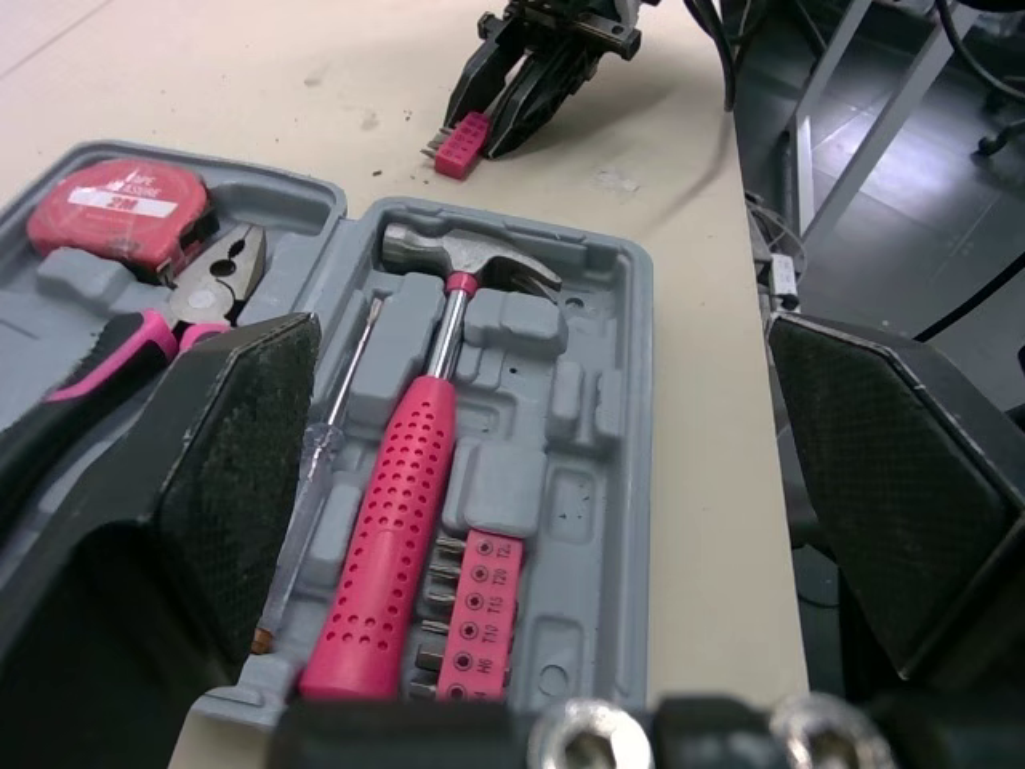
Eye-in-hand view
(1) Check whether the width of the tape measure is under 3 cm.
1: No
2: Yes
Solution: 1
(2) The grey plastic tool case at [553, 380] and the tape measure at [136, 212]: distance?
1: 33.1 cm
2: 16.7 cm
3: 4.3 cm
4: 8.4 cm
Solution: 2
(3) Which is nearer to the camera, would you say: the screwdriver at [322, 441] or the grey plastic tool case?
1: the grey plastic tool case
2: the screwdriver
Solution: 2
